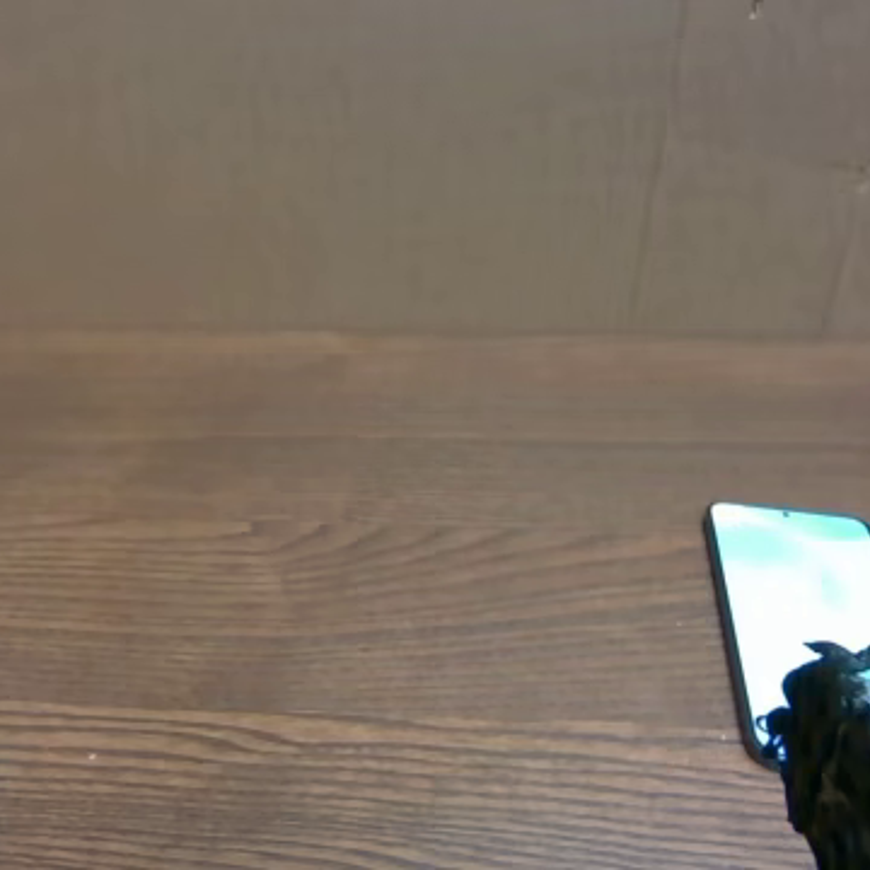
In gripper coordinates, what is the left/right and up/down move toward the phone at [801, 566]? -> 20.2 cm right and 13.9 cm down.
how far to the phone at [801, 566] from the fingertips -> Roughly 33.3 cm.
